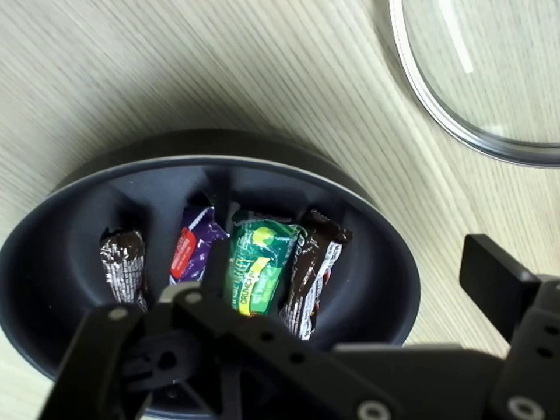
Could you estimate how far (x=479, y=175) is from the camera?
0.30m

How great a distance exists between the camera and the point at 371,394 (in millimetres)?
73

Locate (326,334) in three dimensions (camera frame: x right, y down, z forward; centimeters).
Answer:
(4.1, 11.1, 38.4)

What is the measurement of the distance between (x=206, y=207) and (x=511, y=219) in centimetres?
23.4

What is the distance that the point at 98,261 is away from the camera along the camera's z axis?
1.060 ft

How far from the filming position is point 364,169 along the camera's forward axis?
11.48 inches

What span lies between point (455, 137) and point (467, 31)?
0.198ft

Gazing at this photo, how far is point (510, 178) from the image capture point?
307 mm

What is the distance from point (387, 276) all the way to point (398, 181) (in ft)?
0.23

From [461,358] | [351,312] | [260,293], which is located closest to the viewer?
[461,358]

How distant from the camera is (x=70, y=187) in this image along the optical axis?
20.9 centimetres

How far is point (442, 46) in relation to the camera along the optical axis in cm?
24.0

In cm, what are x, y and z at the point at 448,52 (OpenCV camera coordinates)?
(9.5, -8.9, 24.3)

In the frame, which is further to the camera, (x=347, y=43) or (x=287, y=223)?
(x=287, y=223)

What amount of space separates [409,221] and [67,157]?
0.24 meters

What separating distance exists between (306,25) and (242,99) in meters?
0.06

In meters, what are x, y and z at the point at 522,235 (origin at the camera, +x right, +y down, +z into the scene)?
(0.194, 0.021, 0.346)

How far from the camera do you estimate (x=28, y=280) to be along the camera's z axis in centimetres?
28.3

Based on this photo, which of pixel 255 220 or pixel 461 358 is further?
pixel 255 220

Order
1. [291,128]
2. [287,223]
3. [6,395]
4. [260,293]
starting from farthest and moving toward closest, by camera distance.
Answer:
[6,395], [260,293], [287,223], [291,128]

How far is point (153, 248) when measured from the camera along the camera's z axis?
0.32 meters

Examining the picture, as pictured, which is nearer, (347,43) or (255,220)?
(347,43)

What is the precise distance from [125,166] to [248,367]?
145mm
